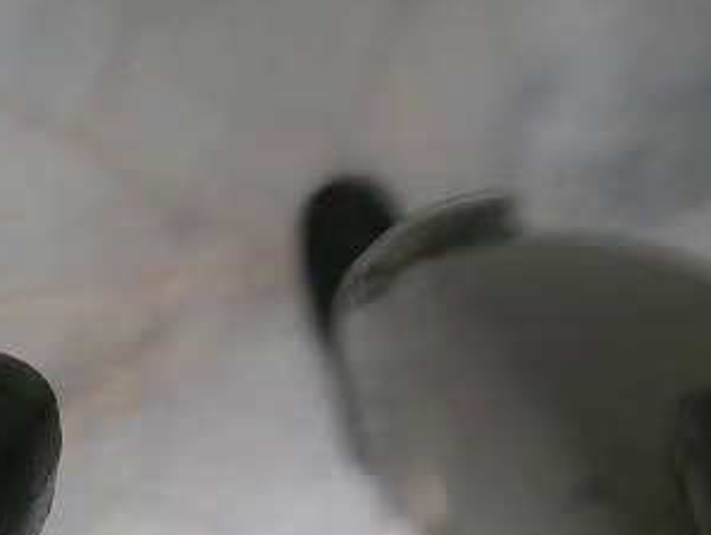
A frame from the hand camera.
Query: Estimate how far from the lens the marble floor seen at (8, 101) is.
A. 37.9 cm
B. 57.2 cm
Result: B
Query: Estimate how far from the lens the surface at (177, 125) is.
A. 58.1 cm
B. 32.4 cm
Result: A
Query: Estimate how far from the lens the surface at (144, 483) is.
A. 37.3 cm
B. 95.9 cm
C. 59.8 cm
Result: C
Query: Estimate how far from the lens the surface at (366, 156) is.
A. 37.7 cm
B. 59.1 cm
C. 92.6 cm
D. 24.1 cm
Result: B
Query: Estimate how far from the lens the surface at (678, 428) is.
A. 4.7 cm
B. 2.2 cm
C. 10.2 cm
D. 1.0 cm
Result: C
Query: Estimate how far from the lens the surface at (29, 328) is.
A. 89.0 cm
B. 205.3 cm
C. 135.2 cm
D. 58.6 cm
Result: D
